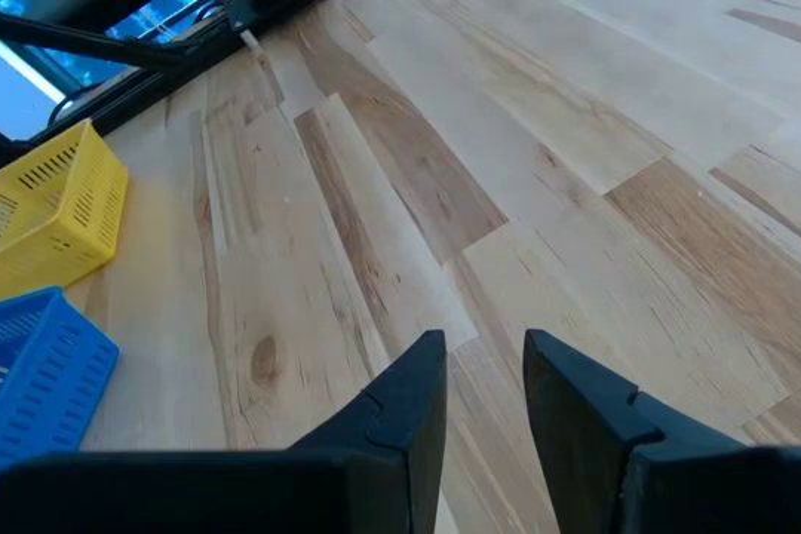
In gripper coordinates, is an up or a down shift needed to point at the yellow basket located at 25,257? Go down.
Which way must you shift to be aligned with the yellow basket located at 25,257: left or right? Going by the photo, left.
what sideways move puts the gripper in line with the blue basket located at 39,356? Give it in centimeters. 23.2 cm to the left.
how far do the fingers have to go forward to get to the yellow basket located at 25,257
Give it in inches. Roughly 8.8 in.
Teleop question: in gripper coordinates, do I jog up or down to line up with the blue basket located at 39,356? It's down.
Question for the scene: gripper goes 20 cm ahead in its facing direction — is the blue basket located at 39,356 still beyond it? Nope.
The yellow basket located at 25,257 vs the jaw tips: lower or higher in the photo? In the photo, the yellow basket located at 25,257 appears higher than the jaw tips.
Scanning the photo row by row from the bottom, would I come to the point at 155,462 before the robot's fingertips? Yep.
